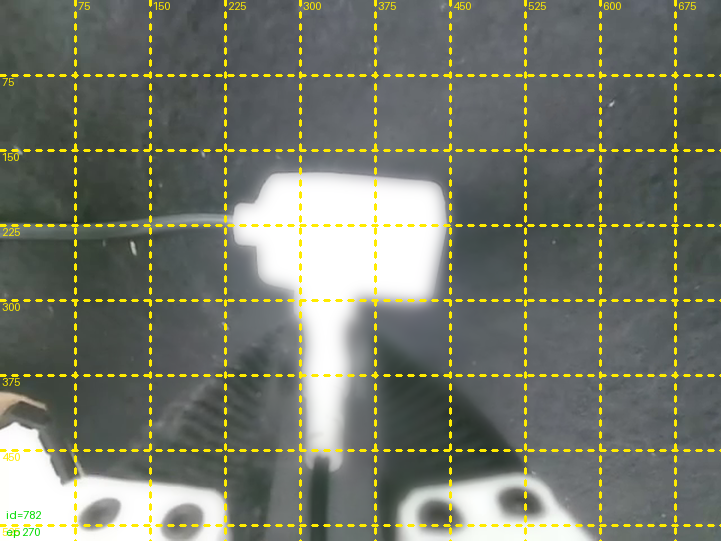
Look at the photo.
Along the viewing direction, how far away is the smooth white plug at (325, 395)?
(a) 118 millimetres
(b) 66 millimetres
(a) 118 millimetres
